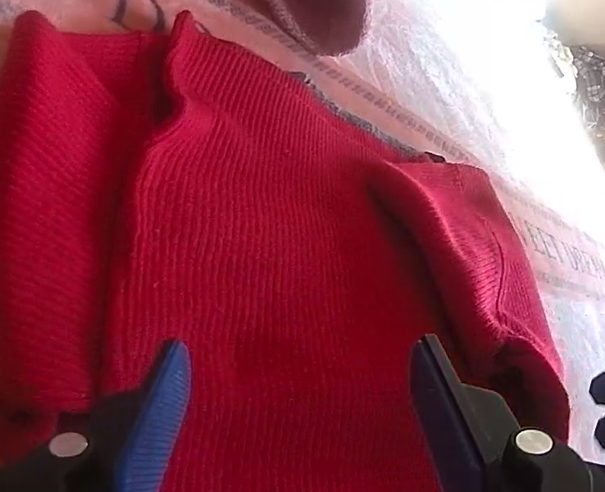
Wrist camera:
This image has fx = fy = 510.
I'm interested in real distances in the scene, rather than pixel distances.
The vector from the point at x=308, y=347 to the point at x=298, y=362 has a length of 0.9 centimeters.
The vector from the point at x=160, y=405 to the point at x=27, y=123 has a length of 11.4 centimeters.
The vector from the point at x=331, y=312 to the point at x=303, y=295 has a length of 1.6 centimeters.
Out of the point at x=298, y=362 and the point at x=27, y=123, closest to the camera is the point at x=27, y=123.
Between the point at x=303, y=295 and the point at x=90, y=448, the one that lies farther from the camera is the point at x=303, y=295.
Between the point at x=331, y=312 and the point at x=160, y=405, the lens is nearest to the point at x=160, y=405.
